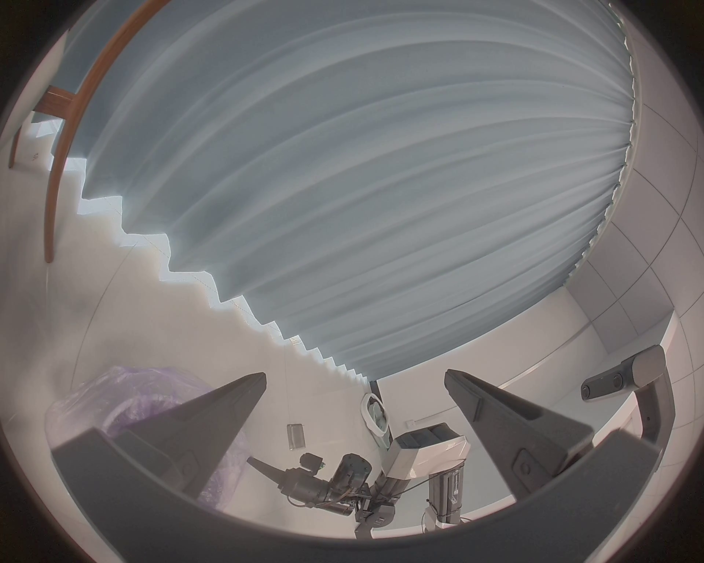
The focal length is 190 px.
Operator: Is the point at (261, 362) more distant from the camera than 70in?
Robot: no
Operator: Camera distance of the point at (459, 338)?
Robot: around 65.7in
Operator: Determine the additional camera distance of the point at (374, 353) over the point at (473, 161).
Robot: around 33.2in
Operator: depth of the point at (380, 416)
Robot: around 65.0in
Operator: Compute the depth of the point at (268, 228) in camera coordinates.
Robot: around 20.6in
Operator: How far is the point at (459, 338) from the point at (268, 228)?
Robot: around 73.5in
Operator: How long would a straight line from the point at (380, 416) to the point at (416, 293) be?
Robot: around 58.6in
